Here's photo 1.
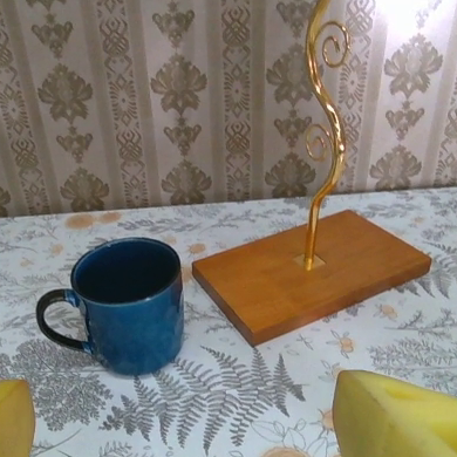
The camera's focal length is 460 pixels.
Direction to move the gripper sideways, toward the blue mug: left.
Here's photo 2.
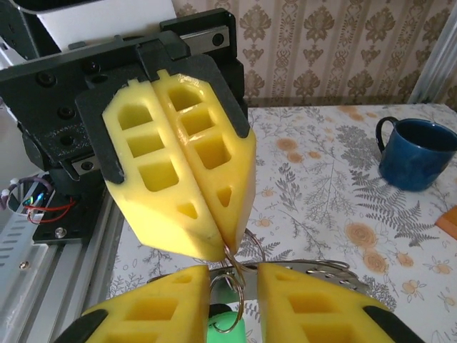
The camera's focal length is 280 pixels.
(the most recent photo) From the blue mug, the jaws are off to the left as seen in the photo.
